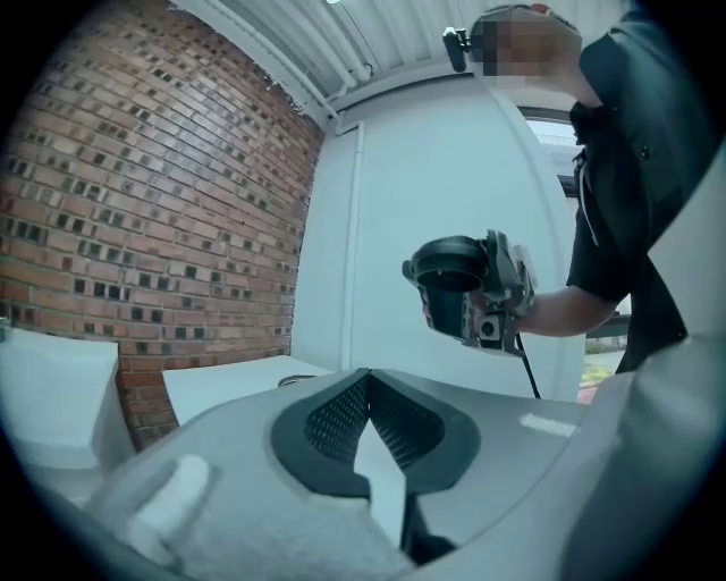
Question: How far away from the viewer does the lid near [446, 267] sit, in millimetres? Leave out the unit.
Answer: 147

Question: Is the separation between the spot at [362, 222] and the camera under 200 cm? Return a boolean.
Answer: true

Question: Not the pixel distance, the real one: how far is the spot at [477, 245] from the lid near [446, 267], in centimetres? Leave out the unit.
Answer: 3.7

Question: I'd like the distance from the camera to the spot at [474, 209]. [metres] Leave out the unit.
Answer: 0.605

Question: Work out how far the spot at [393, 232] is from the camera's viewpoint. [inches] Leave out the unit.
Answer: 30.0

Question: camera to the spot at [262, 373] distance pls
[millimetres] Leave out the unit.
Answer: 582

